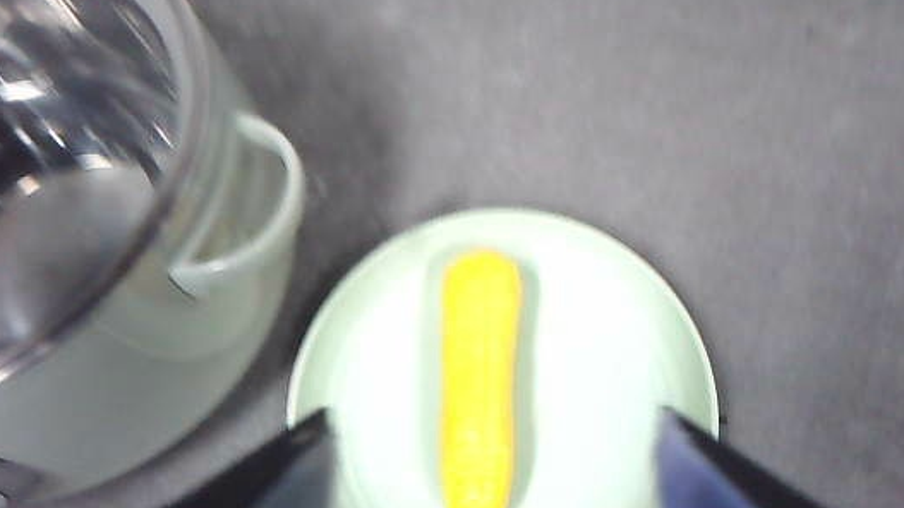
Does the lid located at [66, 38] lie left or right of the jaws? My answer: left.
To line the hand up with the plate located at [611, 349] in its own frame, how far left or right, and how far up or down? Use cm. You'd move 5.8 cm right and 10.3 cm down.
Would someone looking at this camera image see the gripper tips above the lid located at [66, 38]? No.
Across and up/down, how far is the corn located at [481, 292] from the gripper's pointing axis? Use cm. You'd move 0.7 cm left and 6.7 cm down.
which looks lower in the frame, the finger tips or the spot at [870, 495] In the frame, the spot at [870, 495] appears lower than the finger tips.
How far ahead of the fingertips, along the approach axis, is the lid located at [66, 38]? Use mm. 285 mm ahead.
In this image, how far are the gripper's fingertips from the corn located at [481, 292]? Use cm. 23.5 cm, roughly.
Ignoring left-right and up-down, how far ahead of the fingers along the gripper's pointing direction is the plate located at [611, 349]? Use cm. Around 23.5 cm to go.
